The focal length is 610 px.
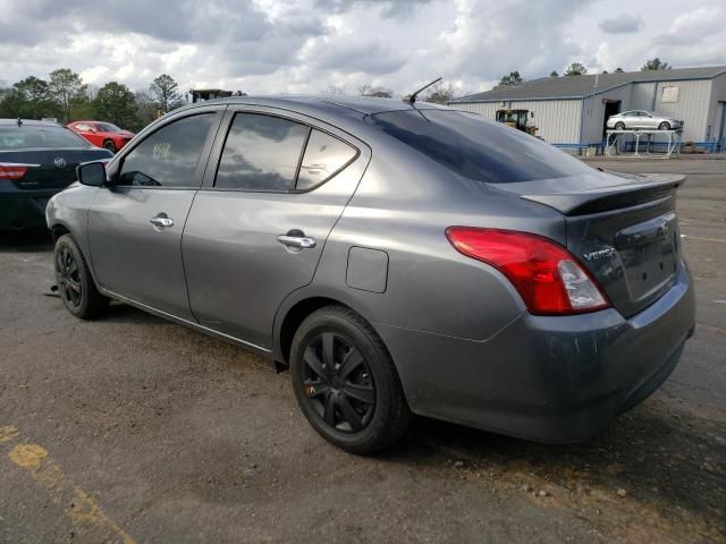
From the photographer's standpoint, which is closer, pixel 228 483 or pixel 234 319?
pixel 228 483

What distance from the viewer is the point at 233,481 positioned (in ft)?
8.64

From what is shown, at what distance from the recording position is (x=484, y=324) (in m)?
2.24

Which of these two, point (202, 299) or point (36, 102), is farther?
point (36, 102)

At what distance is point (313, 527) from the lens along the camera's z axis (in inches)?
91.5

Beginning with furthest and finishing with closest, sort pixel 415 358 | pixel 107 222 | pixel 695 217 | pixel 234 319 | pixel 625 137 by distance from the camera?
pixel 625 137
pixel 695 217
pixel 107 222
pixel 234 319
pixel 415 358

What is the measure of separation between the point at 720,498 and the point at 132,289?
3395 mm

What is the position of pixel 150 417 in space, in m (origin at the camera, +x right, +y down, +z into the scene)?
(-1.11, 0.76, 3.20)

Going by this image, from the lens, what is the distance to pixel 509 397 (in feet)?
7.47

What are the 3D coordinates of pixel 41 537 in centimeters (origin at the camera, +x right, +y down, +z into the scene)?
(-120, 99, 229)

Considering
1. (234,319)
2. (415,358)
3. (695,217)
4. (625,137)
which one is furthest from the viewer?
(625,137)

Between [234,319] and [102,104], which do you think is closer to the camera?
[234,319]

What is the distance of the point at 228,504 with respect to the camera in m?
2.47

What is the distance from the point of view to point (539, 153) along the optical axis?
3.15m

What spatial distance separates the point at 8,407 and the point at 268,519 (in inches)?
72.3

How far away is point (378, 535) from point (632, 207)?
161 centimetres

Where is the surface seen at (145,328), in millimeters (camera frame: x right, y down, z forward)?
(-1614, 417, 4566)

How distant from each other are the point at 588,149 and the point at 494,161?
39.2 metres

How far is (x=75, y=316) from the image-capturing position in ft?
15.8

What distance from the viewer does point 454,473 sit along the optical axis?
8.75 feet

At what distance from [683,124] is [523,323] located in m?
44.2

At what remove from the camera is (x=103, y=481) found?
2.63 metres

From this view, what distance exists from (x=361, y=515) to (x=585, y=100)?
4165 cm
